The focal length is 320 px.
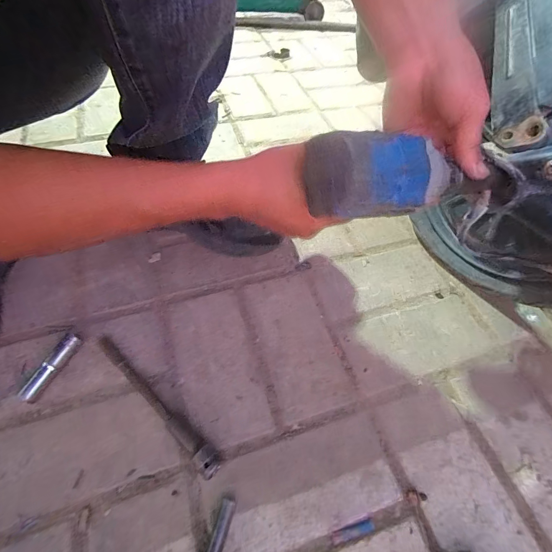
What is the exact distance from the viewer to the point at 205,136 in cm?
38.6

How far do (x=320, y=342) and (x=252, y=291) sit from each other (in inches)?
4.49

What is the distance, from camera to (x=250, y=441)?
339 millimetres

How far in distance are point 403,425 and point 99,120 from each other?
2.574 ft

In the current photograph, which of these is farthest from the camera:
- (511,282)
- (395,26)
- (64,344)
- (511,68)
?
(511,282)

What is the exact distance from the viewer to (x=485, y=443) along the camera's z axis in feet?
1.133

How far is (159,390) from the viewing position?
0.361 m

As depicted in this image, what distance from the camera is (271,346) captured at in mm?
399

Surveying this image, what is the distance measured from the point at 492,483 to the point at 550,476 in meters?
0.063

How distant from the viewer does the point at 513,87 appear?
0.990ft

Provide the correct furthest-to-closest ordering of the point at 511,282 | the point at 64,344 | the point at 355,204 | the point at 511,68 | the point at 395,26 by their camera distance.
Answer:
1. the point at 511,282
2. the point at 64,344
3. the point at 511,68
4. the point at 395,26
5. the point at 355,204

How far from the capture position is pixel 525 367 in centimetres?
39.7

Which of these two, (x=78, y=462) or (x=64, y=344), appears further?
(x=64, y=344)

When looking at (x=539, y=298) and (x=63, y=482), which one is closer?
(x=63, y=482)

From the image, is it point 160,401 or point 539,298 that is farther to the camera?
point 539,298

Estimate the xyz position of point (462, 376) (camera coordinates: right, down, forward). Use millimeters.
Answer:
(224, 122, 387)

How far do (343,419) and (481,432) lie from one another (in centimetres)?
15.0

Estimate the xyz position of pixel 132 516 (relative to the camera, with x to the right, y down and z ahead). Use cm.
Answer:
(-13.2, 22.1, 29.6)

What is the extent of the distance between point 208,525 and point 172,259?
1.048 feet

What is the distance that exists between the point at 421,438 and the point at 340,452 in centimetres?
9.1

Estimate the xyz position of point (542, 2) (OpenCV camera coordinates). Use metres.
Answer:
(0.239, -0.246, 0.288)

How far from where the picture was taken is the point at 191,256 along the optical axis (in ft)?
1.538

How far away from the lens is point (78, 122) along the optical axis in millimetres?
653
